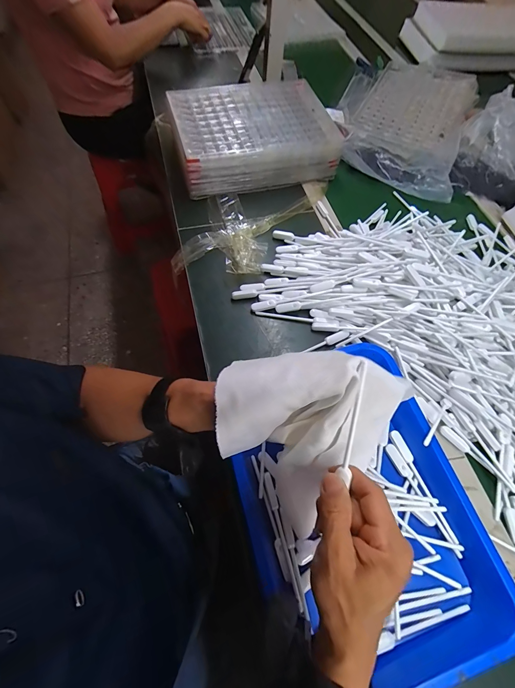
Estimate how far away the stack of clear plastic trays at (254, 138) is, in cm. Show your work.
Edge pixels: (177, 147), (337, 127)
Physical size ≈ 38.0 cm
Apparent size = √((337 − 177)² + (147 − 127)²) = 161 px
Focal length ≈ 300 px
Distance from the camera = focal length × physical size ÷ apparent size = 300 × 38.0 ÷ 161 = 70.8 cm
